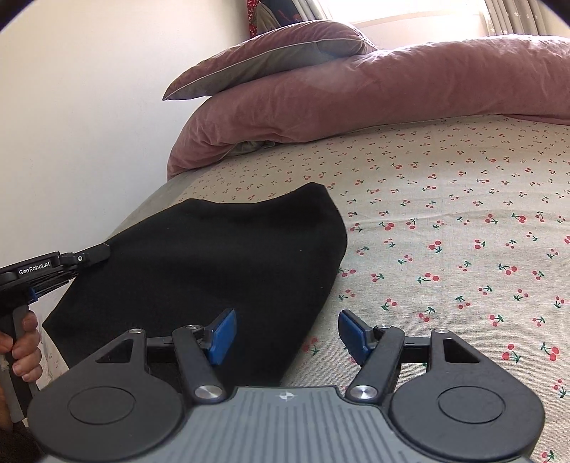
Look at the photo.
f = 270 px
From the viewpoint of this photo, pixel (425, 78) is 15 in away.
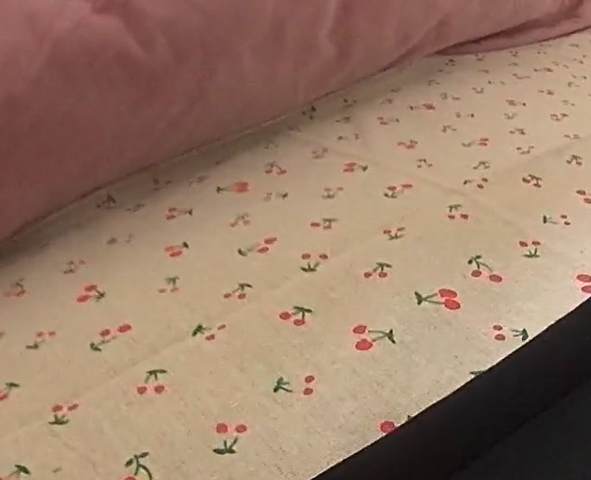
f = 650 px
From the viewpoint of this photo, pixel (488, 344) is 8 in away.
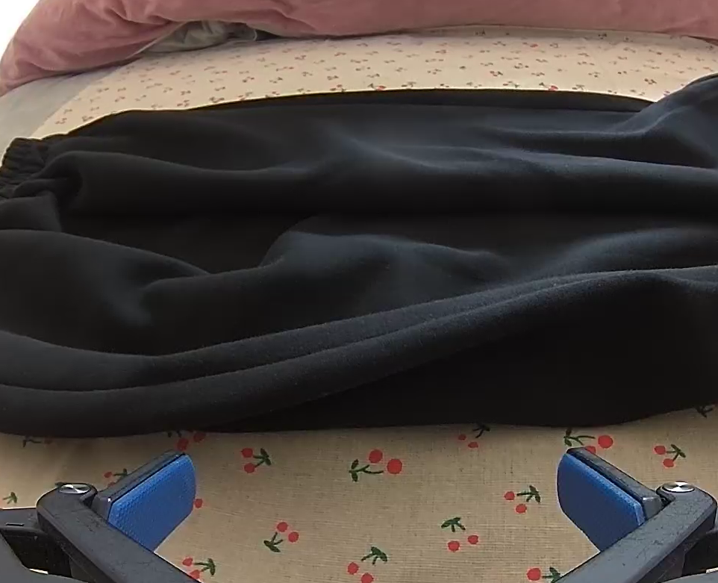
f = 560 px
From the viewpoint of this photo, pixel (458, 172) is 11 in away.
